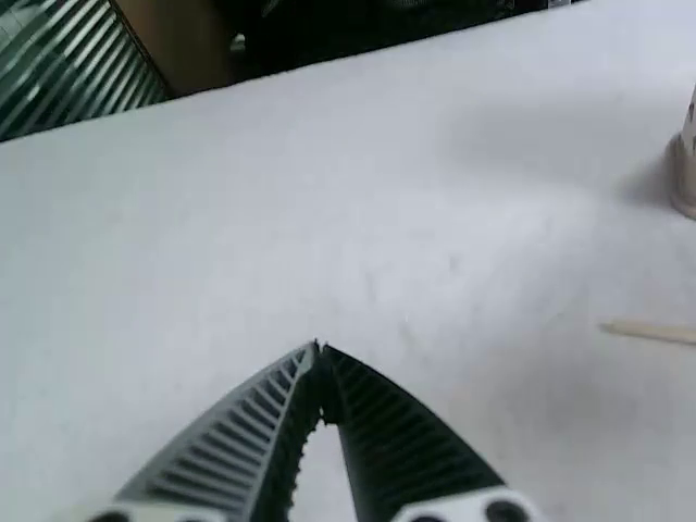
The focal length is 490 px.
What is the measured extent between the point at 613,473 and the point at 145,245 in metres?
0.271

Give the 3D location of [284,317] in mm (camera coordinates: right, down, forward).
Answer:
(-26, 31, 248)

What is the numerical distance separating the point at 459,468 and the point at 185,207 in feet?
0.904

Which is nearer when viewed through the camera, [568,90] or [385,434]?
[385,434]

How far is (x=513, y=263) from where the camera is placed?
23.0 centimetres

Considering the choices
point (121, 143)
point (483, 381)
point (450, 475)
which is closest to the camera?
point (450, 475)

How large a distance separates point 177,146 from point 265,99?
0.077 m

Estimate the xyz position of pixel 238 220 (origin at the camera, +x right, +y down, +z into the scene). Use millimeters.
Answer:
(-61, -22, 304)

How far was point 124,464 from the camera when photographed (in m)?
0.220

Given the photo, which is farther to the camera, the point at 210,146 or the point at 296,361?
the point at 210,146

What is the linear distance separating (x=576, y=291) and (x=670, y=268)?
0.128 feet

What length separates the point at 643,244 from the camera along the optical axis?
217 mm

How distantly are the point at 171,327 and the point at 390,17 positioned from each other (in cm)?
53.2

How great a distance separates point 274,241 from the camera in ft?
0.929

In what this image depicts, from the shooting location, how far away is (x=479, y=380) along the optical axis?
203 mm

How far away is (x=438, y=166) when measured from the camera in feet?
0.939

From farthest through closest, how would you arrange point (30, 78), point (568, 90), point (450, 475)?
point (30, 78) → point (568, 90) → point (450, 475)

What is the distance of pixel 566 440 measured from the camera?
0.181m

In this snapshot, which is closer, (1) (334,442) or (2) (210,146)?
(1) (334,442)

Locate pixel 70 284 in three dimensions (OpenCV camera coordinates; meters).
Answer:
(-0.165, 0.018, 0.307)

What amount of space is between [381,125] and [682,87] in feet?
0.560

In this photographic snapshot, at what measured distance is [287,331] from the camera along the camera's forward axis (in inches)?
9.52

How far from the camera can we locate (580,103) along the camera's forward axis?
284mm
